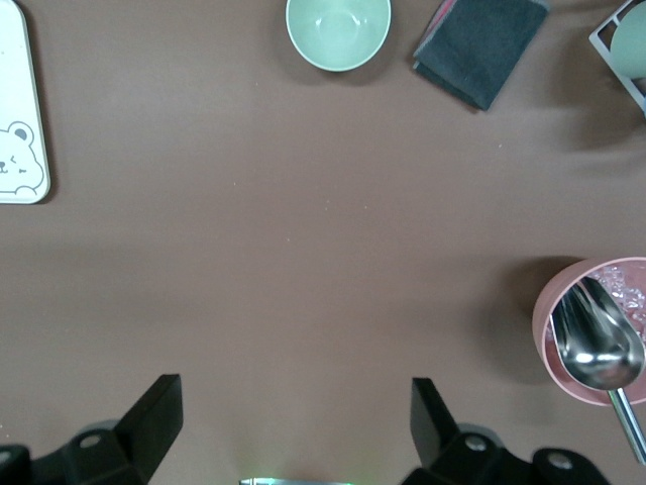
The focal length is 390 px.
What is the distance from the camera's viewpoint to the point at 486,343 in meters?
0.570

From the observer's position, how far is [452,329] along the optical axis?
56.8cm

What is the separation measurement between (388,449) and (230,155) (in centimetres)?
50.6

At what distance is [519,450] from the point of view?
60.3cm

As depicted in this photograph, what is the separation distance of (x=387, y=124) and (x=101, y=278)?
0.465 metres

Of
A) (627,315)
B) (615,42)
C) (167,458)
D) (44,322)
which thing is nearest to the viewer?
(615,42)

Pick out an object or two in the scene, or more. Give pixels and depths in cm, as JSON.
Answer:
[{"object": "pink bowl", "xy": [551, 328], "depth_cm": 50.3}]

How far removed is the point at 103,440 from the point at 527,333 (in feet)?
1.915

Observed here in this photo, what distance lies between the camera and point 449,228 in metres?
0.537

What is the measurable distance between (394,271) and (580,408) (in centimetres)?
35.8

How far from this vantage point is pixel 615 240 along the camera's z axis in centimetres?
53.1

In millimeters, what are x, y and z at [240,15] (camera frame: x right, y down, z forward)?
(-107, -289, 490)

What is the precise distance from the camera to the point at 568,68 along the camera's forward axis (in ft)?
1.604

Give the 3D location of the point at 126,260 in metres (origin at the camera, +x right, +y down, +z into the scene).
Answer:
(-0.289, 0.023, 0.565)

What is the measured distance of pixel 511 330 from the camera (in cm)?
56.4

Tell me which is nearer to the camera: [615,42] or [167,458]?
[615,42]

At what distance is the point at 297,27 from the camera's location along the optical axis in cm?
46.3

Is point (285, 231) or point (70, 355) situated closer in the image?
point (285, 231)
